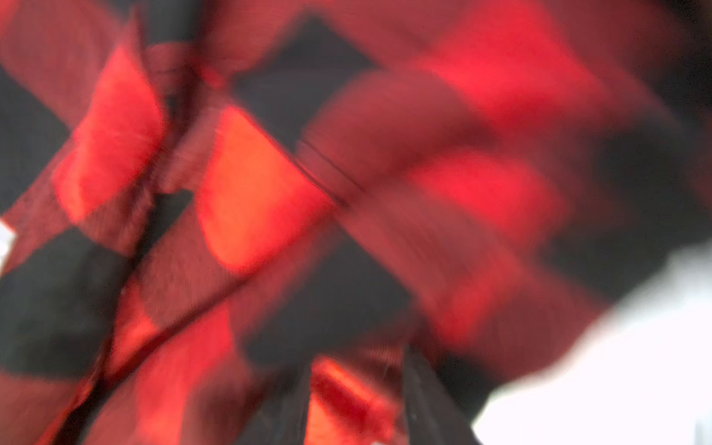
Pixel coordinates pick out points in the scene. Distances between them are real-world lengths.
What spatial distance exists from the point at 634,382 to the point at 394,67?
0.141 meters

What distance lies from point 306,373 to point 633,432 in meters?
0.129

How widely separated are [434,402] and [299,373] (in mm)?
41

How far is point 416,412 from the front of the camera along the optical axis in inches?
2.94

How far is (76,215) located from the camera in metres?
0.084

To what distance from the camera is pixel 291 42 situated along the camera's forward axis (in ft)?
0.259

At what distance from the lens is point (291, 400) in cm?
7.2

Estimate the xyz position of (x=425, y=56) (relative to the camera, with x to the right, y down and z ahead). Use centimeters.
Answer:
(2.1, -4.7, 7.5)

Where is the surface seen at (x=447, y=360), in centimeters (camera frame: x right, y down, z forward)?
(3.4, 4.8, 9.6)

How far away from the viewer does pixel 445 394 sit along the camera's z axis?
71mm

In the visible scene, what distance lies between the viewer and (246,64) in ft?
0.265

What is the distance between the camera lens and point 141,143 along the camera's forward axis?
0.278 feet

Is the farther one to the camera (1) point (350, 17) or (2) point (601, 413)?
(2) point (601, 413)

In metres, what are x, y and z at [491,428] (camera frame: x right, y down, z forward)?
(0.056, 0.080, 0.109)

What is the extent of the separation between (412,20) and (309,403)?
117 mm

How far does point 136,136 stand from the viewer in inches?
3.32

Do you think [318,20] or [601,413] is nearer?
[318,20]

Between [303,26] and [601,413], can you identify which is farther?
[601,413]

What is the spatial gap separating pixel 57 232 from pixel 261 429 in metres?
0.092

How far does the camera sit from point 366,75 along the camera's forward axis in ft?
0.253

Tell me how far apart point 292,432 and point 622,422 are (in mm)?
127
